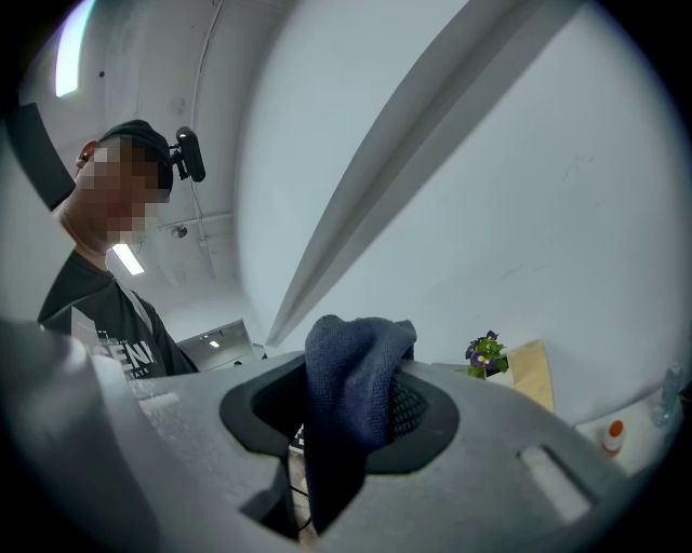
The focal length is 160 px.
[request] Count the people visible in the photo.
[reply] One person.
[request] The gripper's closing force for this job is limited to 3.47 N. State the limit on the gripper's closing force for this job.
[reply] The closing force is limited to 3.47 N.
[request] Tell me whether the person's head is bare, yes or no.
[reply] No, the person is wearing a dark cap with a device attached to it.
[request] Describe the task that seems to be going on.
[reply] A dark blue cloth seems to be being held or moved with the gripper.
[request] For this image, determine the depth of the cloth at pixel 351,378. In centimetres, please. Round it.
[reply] 9 cm
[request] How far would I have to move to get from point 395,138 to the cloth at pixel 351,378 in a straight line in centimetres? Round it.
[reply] 60 cm
